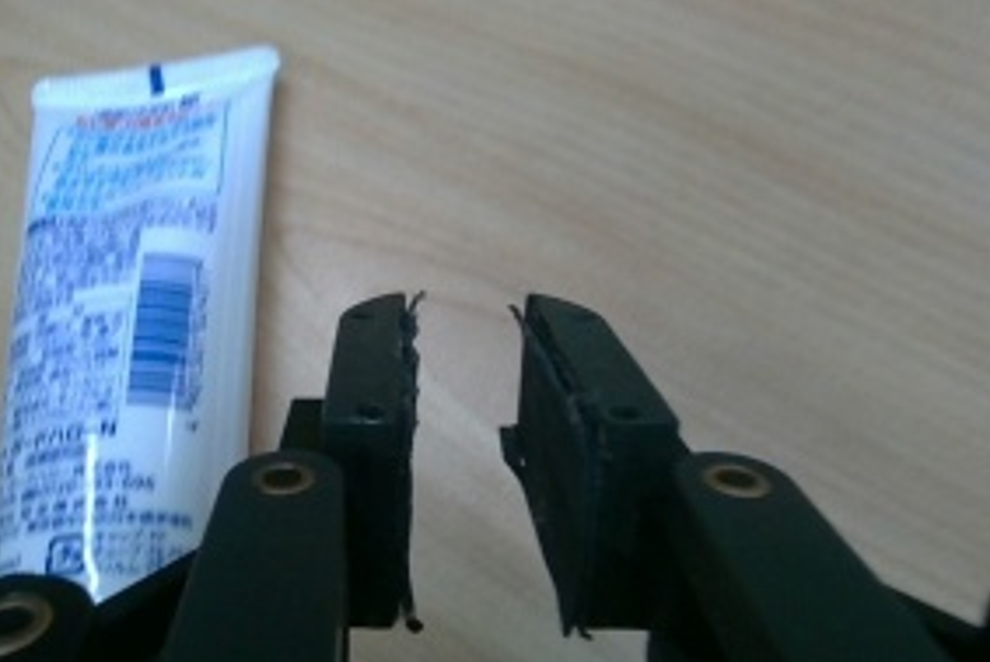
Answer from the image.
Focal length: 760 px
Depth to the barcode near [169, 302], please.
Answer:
14.0 cm
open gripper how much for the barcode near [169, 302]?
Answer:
1.1 cm
